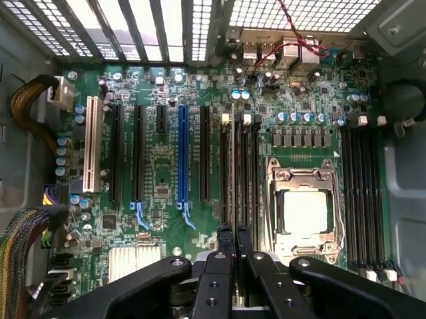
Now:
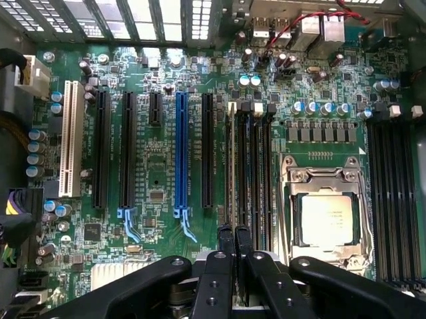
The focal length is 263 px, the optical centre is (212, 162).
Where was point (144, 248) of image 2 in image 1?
[152, 235]
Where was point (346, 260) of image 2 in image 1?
[321, 245]
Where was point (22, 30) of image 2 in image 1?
[52, 55]
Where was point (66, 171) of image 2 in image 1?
[89, 171]
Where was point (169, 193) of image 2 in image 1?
[173, 189]
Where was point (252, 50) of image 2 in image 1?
[243, 68]
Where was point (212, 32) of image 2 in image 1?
[209, 54]
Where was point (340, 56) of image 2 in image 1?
[317, 73]
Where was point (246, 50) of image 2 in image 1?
[237, 69]
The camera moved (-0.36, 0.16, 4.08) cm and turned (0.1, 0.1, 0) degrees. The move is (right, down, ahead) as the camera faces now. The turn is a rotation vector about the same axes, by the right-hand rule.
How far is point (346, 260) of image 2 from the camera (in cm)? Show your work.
Same point in image 1: (321, 245)
Lens distortion: small
Without the rotation = (321, 245) rotated by (-0.1, -0.1, 0) degrees = (321, 245)
Disparity in x = 321 - 346 = -25 px
Pixels from centre = 321 - 212 = 109 px
Depth = (focal length * move right - pixels from centre * move ahead) / disparity = (263 * (-0.36) - 109 * 4.08) / (-25) = (-94.68 - 444.72) / (-25) = -539.4 / (-25) = 21.6 cm
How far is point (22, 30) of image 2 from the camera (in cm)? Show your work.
Same point in image 1: (52, 55)
Lens distortion: small
Without the rotation = (52, 55) rotated by (-0.1, -0.1, 0) degrees = (51, 55)
Disparity in x = 51 - 22 = 29 px
Pixels from centre = 51 - 212 = -161 px
Depth = (focal length * move right - pixels from centre * move ahead) / disparity = (263 * (-0.36) - (-161) * 4.08) / 29 = (-94.68 - (-656.88)) / 29 = 562.2 / 29 = 19.4 cm
